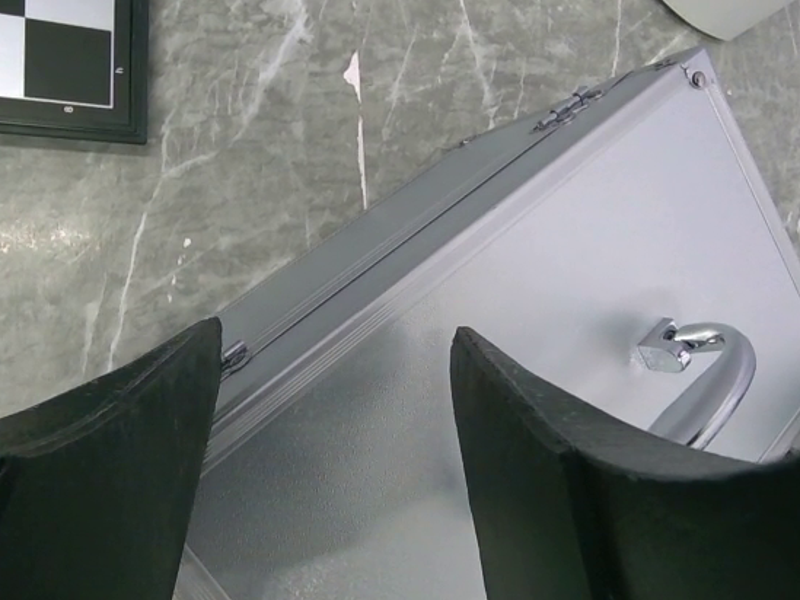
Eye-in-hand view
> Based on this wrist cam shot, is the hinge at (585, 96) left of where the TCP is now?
nope
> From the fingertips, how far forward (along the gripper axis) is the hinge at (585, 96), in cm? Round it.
11
